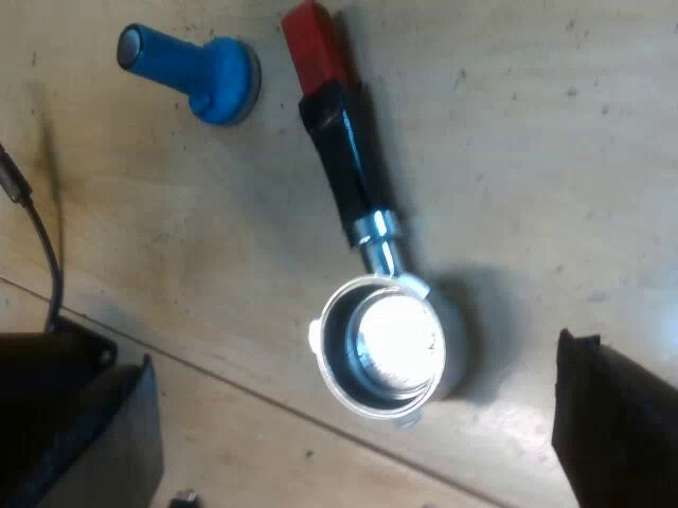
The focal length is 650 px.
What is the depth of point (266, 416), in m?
0.350
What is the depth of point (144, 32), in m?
0.332
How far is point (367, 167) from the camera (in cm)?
30.0
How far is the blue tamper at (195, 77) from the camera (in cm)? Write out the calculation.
True span ≈ 7.6 cm
Edges: (119, 66), (260, 87)
Span in the image = sqrt((260 - 119)^2 + (87 - 66)^2) = 143 px
Distance = focal length * true span / span in the image = 650 * 7.6 / 143 = 34.5 cm
